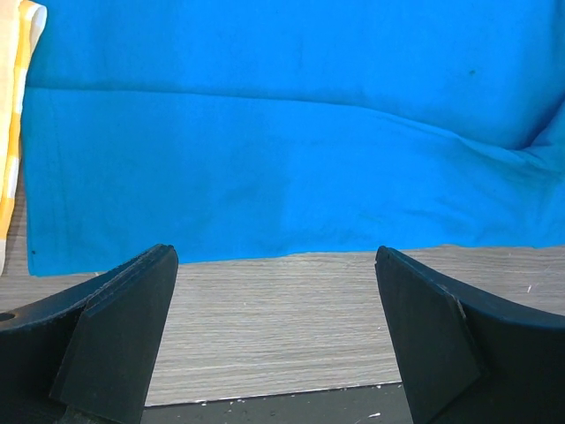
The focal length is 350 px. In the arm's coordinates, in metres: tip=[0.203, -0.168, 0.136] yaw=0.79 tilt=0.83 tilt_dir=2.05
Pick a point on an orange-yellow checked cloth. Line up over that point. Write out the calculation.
Orange-yellow checked cloth: at (22, 17)
Where the gripper would land: (225, 223)
Gap right in the image ≈ -0.119 m
Gap up in the image ≈ 0.126 m
Image right, in the arm's axes = (cos(yaw), sin(yaw)) = (cos(0.79), sin(0.79)) = (0.704, 0.710)
Image up, in the arm's axes = (-sin(yaw), cos(yaw)) = (-0.710, 0.704)
Move = gap right × image right + gap up × image up = -0.119 × (0.704, 0.710) + 0.126 × (-0.710, 0.704) = (-0.173, 0.004) m
New position = tip + move = (0.203, -0.168) + (-0.173, 0.004) = (0.030, -0.164) m
Distance to move = √((-0.173)² + 0.004²) = 0.173 m
Already lined up (within 0.02 m)? 0.173 ≥ 0.02, so no
